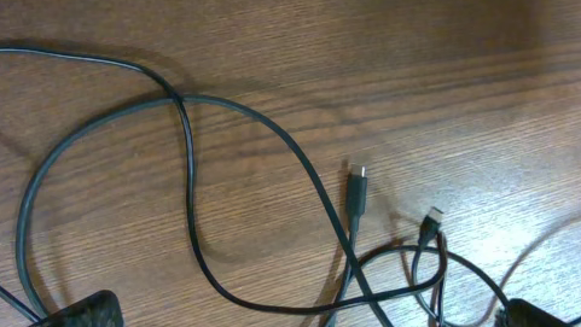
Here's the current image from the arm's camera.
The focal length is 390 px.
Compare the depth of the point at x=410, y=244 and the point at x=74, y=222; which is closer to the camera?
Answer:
The point at x=74, y=222, I think.
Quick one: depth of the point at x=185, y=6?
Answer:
21 centimetres from the camera.
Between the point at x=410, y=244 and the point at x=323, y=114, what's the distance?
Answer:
I'd say 10 centimetres.
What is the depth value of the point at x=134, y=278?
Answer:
Looks like 22 centimetres.
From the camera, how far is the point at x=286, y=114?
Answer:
Estimated at 23 centimetres.
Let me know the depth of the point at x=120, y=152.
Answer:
Depth: 21 centimetres.
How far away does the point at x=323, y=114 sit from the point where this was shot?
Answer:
Depth: 23 centimetres.
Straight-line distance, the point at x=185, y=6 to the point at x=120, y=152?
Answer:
Around 8 centimetres, point to point.
